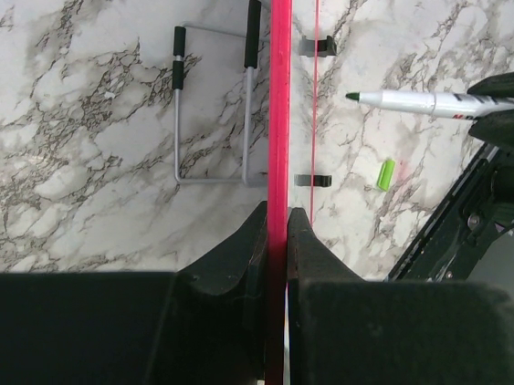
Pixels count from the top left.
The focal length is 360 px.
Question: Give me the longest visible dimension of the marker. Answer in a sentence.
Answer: The real-world length of the marker comes to approximately 6.3 cm.

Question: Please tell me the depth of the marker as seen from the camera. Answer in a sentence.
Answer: The estimated depth of the marker from the camera is 13.7 cm.

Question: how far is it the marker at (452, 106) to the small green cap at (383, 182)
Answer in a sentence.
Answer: The estimated distance from the small green cap at (383, 182) to the marker at (452, 106) is 35.4 cm.

